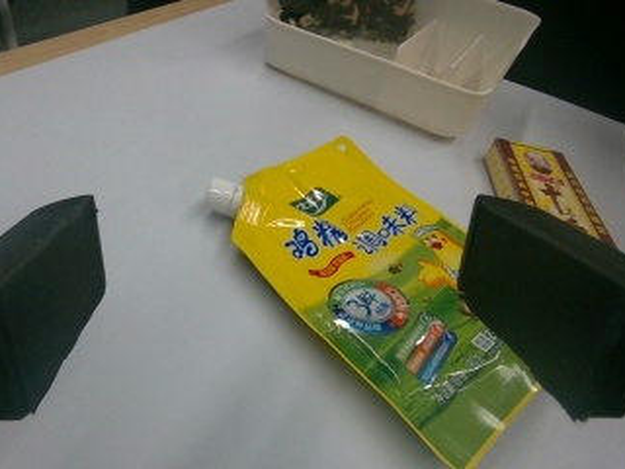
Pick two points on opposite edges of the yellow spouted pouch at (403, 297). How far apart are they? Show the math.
Physical size ≈ 20.2 cm
Edges: (274, 166), (516, 411)
Size in the image = sqrt((516 - 274)^2 + (411 - 166)^2) = 344 px
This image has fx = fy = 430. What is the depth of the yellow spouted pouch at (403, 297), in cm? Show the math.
Distance from the camera = focal length * physical size / size in the image = 430 * 20.2 / 344 = 25.2 cm
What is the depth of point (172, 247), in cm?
25.3
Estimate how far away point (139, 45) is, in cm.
43.8
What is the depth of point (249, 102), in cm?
38.8
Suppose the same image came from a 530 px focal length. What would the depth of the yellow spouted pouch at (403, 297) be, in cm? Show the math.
Distance from the camera = focal length * physical size / size in the image = 530 * 20.2 / 344 = 31.1 cm
